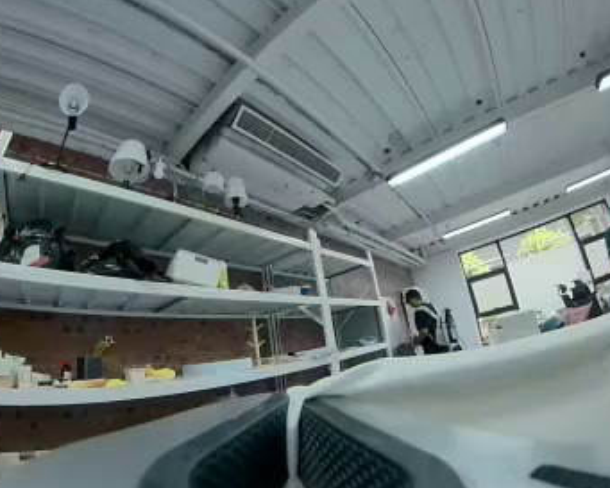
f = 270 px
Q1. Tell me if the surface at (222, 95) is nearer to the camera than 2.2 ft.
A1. no

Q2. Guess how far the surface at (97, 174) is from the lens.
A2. 5.0 ft

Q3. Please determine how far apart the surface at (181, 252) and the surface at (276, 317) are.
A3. 4.1 ft

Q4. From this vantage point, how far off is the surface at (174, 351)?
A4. 5.1 ft

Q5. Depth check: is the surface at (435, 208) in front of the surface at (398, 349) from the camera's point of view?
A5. no

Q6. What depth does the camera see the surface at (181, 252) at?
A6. 4.0 ft

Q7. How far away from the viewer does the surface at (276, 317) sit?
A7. 7.4 ft

